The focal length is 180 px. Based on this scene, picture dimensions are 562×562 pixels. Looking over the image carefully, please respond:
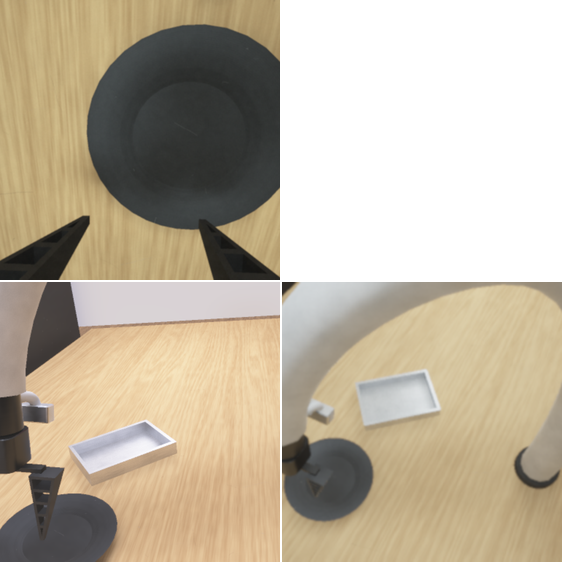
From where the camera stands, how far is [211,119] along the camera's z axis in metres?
0.149

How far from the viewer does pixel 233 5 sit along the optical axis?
128mm

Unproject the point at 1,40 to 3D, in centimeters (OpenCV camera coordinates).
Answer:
(-11.6, -8.3, 16.7)

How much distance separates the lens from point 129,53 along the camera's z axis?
0.136m

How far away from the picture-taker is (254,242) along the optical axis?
18.0 cm

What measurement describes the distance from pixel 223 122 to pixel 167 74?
6.1 centimetres

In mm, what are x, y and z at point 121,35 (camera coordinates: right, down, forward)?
(-14, -82, 148)

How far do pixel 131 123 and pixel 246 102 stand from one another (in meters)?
0.095

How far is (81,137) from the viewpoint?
0.590 ft

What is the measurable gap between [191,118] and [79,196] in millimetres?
140

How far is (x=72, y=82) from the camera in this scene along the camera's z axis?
0.545 feet

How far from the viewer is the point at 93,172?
0.189m

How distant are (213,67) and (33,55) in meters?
0.150

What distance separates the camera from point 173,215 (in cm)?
17.3

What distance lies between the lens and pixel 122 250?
21.3 cm

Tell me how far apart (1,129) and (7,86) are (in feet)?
0.145

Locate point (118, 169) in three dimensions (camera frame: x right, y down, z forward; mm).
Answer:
(-19, 28, 170)
